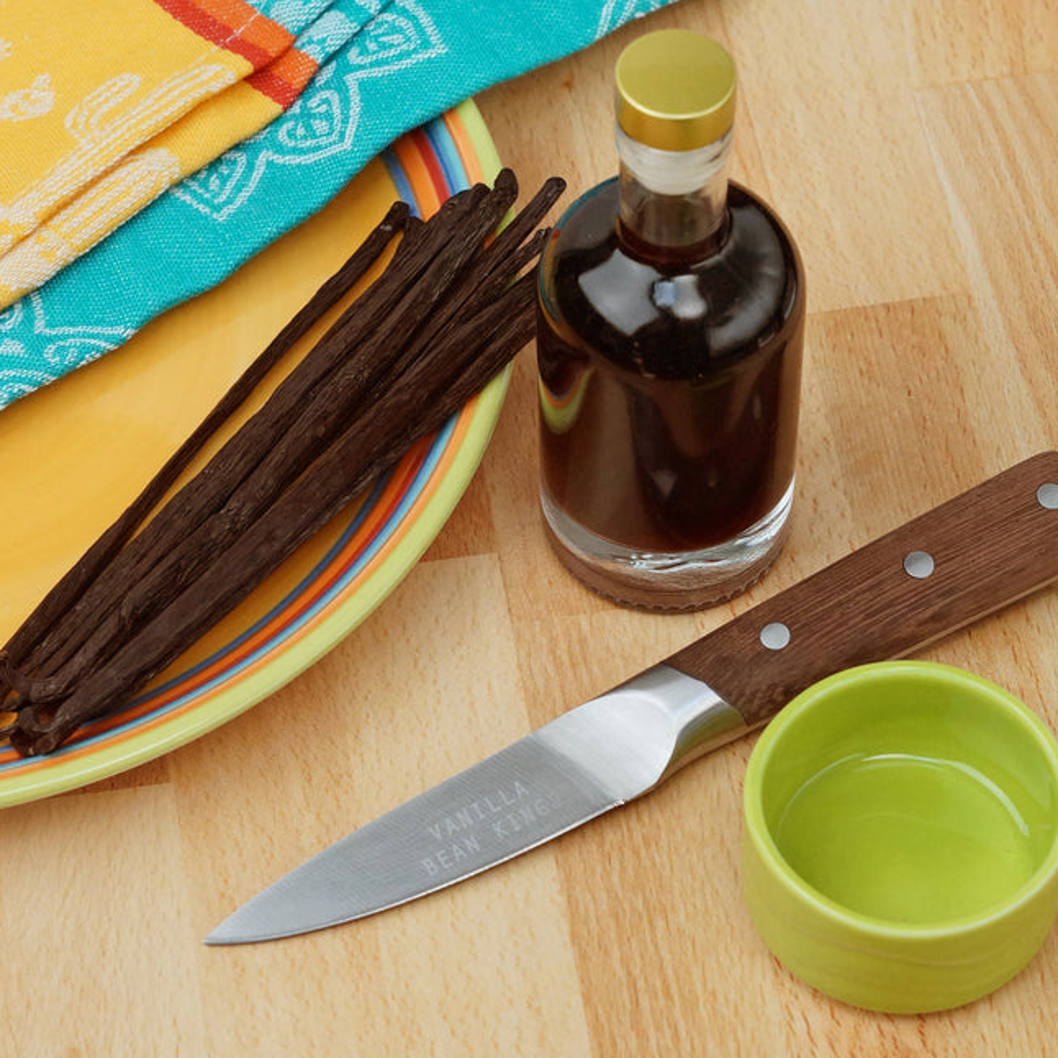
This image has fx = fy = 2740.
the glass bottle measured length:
124 mm
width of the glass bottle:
56 mm
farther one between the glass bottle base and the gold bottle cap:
the glass bottle base
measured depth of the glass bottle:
582 mm
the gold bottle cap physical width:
24 mm
